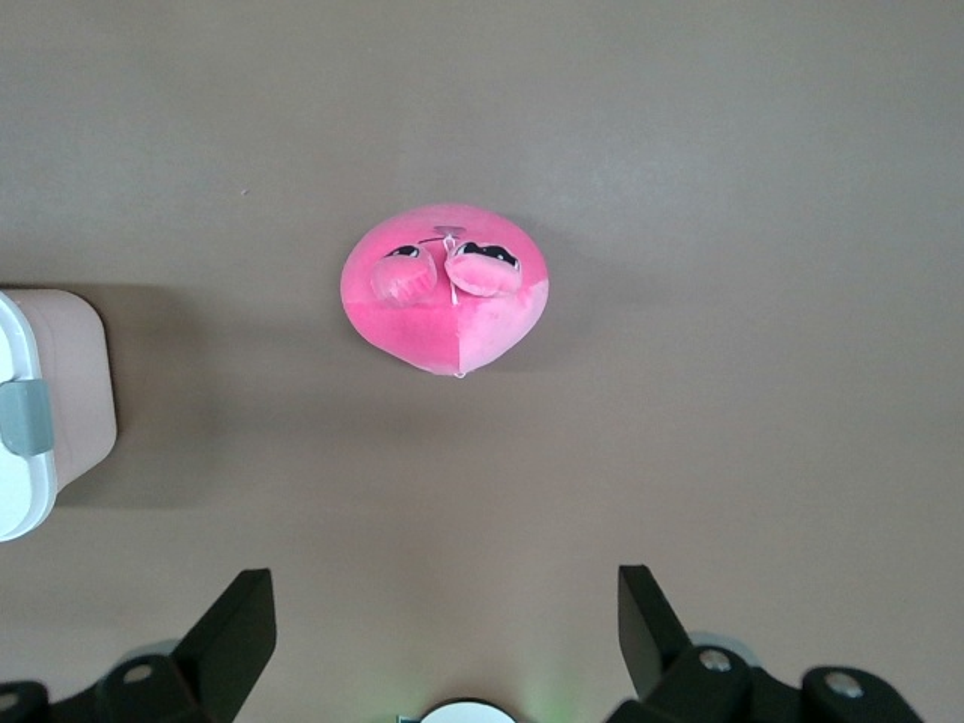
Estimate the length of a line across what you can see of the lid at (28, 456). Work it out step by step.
Real size ≈ 18.7 cm
Opposite edges: (28, 321), (28, 530)
Size in pixels = 530 - 321 = 209 px
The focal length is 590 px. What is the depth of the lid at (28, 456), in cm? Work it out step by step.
Distance = focal length · real size / size in pixels = 590 · 18.7 / 209 = 52.8 cm
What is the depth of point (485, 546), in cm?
66.7
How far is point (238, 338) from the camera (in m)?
0.623
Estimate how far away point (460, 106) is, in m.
0.565
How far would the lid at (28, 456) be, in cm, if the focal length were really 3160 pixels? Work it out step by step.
Distance = focal length · real size / size in pixels = 3160 · 18.7 / 209 = 282.7 cm
